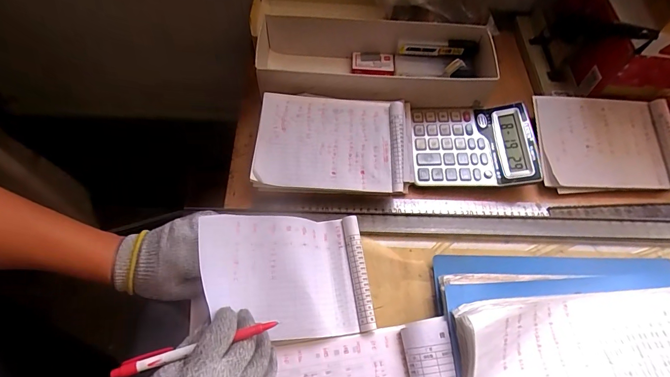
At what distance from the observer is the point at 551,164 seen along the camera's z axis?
520 mm

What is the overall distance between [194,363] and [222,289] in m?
0.09

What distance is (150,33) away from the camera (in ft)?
2.18

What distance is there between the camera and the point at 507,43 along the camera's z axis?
25.62 inches

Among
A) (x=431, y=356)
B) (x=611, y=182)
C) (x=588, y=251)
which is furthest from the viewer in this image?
(x=611, y=182)

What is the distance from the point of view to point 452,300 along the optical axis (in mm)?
408

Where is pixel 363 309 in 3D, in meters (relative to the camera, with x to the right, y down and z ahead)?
(0.032, 0.136, 0.415)

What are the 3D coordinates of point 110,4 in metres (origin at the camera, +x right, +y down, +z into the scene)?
(-0.370, -0.304, 0.605)

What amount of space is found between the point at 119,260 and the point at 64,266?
0.155 feet

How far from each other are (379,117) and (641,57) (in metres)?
0.37

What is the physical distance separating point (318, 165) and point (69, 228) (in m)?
0.28

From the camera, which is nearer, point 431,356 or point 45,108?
point 431,356

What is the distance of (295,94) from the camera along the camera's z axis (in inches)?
20.59

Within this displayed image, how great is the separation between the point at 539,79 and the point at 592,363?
1.538 ft

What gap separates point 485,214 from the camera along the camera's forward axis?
503 millimetres

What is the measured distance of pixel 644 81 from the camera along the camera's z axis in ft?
1.80

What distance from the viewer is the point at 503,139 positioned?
0.54 meters

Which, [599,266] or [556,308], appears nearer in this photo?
[556,308]

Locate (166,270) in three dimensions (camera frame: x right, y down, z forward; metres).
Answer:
(-0.175, 0.085, 0.381)

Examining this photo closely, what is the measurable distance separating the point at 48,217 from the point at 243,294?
0.20m

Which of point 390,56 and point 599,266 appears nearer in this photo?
point 599,266

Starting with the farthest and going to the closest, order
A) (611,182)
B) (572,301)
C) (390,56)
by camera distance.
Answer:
(390,56) > (611,182) > (572,301)

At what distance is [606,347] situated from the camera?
397 millimetres
